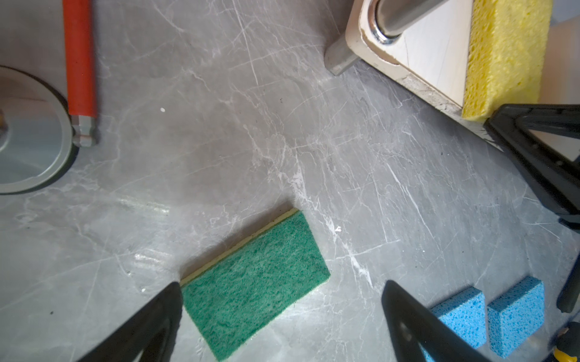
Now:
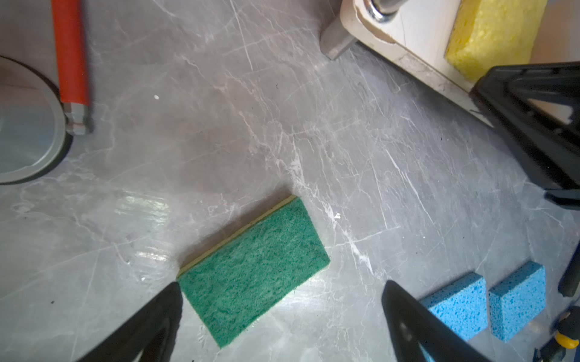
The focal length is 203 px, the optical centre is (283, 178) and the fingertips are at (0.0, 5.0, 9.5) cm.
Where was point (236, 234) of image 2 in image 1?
[237, 246]
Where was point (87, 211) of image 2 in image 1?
[89, 222]
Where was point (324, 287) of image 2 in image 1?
[323, 300]
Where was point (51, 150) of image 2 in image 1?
[57, 161]
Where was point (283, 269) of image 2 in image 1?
[283, 282]
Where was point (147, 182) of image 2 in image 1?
[150, 193]
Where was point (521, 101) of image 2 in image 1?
[527, 136]
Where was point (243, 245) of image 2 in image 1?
[244, 258]
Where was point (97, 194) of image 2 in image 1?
[100, 204]
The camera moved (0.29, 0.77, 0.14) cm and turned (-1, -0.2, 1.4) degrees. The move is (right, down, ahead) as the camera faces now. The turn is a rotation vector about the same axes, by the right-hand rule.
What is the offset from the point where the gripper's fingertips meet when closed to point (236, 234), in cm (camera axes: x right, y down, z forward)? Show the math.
Match in image 1: (237, 246)
Lens distortion: small
Corrected for the turn = (237, 246) rotated by (1, 0.2, -1.4) degrees = (240, 243)
Shift in y = 243 − 234 = 9 px, too small to triangulate
Depth ≈ 17.4 cm
Right of the camera ≈ -4.0 cm
Down from the camera ≈ 4.5 cm
Offset = (right, down, depth) − fingertips = (-4.0, 4.5, 17.4) − (0.0, 5.0, 9.5) = (-4.0, -0.5, 7.9) cm
If I closed now, would that point be between the fingertips? no
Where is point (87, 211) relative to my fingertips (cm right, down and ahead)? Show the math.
Match in image 1: (89, 222)
Lens distortion: small, but non-square pixels can throw off triangulation
Depth ≈ 14.4 cm
Right of the camera = (x − centre x) × depth ÷ focal length = (87 − 283) × 14.4 ÷ 203 = -13.9 cm
Down from the camera = (y − centre y) × depth ÷ focal length = (211 − 178) × 14.4 ÷ 203 = 2.3 cm
Offset = (right, down, depth) − fingertips = (-13.9, 2.3, 14.4) − (0.0, 5.0, 9.5) = (-13.9, -2.7, 4.9) cm
If I closed now, would that point be between the fingertips? no
